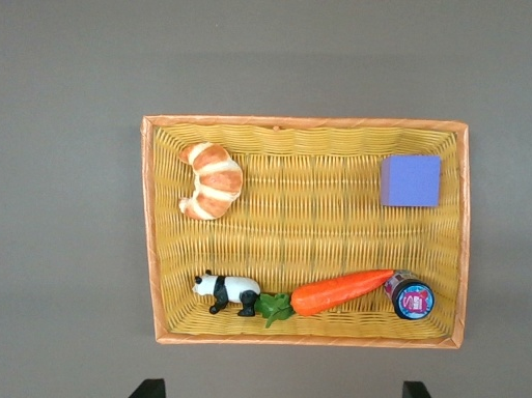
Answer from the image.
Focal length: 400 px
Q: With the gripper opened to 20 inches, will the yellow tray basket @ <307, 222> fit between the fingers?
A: Yes.
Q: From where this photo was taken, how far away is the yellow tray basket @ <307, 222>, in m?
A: About 0.551 meters.
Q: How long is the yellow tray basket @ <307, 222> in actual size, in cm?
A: About 39.5 centimeters.
